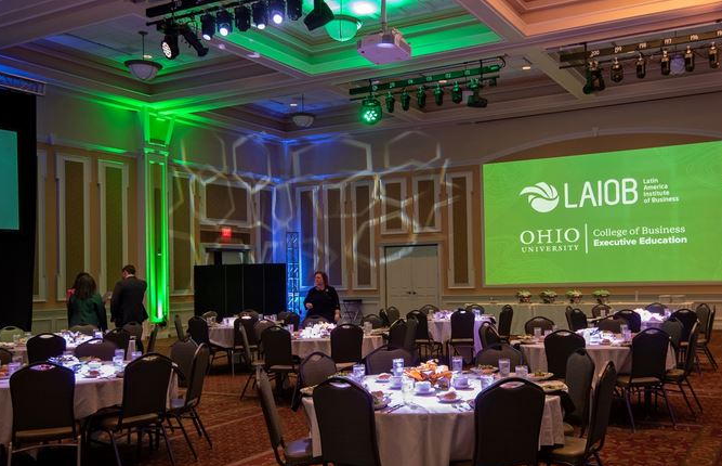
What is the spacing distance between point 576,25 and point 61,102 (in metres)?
8.31

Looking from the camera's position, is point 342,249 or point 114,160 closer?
point 114,160

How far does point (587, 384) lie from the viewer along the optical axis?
14.0 ft

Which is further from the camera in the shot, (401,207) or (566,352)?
(401,207)

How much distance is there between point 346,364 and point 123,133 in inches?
296

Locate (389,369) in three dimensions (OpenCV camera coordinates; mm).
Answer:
(220, 1032, 5313)

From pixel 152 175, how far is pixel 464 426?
10.9m

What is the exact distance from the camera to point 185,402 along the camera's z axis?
5.65 metres

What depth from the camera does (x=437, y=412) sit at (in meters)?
3.57

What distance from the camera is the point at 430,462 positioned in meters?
3.53

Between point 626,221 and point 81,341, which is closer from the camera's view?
point 81,341

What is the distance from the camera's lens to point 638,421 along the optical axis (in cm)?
622

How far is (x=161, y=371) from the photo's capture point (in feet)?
17.3

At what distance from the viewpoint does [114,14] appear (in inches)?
352

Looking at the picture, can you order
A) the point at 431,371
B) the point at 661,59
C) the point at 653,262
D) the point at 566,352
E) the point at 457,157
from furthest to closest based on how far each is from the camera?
1. the point at 457,157
2. the point at 653,262
3. the point at 661,59
4. the point at 566,352
5. the point at 431,371

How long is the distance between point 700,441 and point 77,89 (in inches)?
419

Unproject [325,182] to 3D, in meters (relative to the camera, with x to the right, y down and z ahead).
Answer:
(-0.79, -1.16, 16.43)

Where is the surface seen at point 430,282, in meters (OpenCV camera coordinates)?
(1.51, 1.07, 15.07)

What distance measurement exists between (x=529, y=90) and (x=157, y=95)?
22.5 ft

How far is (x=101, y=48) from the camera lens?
11457 mm

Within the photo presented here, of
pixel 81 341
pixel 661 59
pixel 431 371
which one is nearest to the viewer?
pixel 431 371

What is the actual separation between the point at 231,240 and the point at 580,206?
7263 millimetres

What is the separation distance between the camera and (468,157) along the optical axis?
14.6 m
